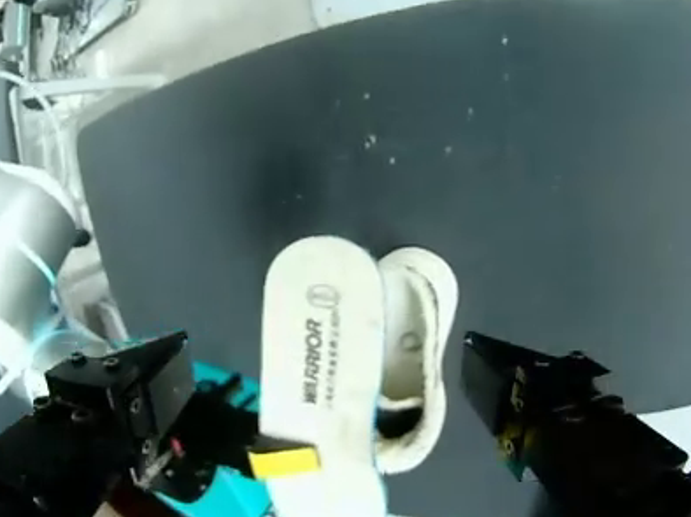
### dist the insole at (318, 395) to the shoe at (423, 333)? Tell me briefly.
It's about 5.1 inches.

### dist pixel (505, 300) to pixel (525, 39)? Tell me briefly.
It's about 8.5 inches.

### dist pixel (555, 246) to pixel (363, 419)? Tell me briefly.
It's about 8.0 inches.

